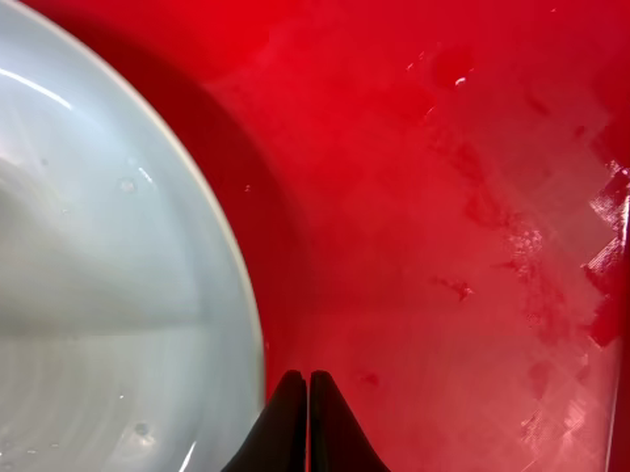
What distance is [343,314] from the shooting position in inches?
4.88

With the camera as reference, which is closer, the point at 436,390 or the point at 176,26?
the point at 176,26

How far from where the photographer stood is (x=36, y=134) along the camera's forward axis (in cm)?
10.2

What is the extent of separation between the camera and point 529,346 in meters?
0.13

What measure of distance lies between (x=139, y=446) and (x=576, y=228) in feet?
0.46

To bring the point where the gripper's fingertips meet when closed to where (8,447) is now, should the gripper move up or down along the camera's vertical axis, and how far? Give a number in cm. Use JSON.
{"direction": "down", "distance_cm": 2.4}

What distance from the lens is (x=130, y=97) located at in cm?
10.1

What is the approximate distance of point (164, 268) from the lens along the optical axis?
110 millimetres

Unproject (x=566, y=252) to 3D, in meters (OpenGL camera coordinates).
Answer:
(0.074, -0.005, -0.126)

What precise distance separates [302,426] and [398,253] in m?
0.06

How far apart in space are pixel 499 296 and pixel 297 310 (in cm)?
6.0

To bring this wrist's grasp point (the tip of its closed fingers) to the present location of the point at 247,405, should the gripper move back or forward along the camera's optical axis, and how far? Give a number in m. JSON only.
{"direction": "forward", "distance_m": 0.020}

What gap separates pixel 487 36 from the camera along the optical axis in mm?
115

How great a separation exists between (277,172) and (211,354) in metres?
0.05

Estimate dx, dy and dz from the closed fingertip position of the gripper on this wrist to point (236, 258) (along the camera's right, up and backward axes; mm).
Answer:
(-18, 29, -15)

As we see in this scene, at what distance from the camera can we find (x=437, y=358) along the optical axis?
0.420 ft

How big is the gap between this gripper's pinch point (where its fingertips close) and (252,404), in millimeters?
27

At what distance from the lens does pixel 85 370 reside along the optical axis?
11.4 centimetres

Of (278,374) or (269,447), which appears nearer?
(269,447)

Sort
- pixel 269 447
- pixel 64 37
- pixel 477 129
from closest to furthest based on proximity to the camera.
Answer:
1. pixel 269 447
2. pixel 64 37
3. pixel 477 129

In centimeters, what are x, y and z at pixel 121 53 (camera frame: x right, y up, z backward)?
(-5.0, 4.8, -10.9)

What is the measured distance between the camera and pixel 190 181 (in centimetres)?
10.6

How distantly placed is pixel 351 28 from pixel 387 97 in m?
0.02

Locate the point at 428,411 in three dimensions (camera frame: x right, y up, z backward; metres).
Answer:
(0.035, -0.054, -0.130)

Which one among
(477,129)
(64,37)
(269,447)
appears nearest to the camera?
(269,447)

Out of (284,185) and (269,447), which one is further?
(284,185)

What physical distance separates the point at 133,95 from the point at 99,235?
1.43 inches
